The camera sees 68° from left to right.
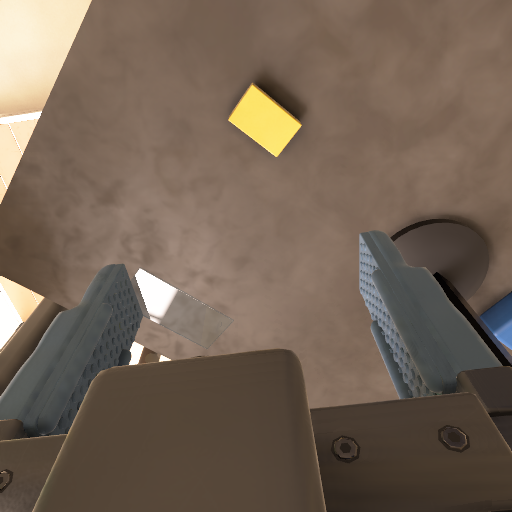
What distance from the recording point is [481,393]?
0.255 ft

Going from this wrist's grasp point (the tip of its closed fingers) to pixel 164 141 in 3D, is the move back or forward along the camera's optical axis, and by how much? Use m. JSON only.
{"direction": "forward", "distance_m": 0.197}

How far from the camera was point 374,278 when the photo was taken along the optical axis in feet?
0.405

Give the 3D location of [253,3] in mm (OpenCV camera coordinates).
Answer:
(-2, -203, 302)

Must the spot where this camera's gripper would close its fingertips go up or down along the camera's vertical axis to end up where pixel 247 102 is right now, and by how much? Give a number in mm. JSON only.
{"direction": "up", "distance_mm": 140}

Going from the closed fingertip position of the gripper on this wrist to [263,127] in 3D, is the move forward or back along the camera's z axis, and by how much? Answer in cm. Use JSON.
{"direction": "forward", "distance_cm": 17.5}

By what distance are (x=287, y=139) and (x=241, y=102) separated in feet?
0.168

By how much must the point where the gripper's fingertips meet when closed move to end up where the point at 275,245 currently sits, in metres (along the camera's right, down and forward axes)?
(0.026, -0.020, 0.255)

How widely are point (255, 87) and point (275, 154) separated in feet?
0.194

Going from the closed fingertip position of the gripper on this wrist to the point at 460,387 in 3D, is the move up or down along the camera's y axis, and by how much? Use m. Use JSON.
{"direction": "down", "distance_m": 0.020}

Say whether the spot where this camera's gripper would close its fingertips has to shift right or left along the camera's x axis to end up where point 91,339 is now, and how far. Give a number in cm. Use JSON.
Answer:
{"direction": "left", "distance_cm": 4.6}

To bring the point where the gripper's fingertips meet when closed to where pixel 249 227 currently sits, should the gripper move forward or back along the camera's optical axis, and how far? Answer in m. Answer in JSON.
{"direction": "forward", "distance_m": 0.244}

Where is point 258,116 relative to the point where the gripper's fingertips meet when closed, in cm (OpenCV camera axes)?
(0.7, -13.0, 17.0)

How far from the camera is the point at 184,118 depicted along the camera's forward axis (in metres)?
0.345

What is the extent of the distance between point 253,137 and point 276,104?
0.112ft

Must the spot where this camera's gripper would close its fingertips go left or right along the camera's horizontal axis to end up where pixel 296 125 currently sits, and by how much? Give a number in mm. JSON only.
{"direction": "right", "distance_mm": 40}

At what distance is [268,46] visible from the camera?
0.317 meters

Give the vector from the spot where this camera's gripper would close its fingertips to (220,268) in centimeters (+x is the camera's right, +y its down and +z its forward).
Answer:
(-3.6, 0.6, 26.9)

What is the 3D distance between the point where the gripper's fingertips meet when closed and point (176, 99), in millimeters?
242

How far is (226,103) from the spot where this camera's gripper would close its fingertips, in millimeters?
234
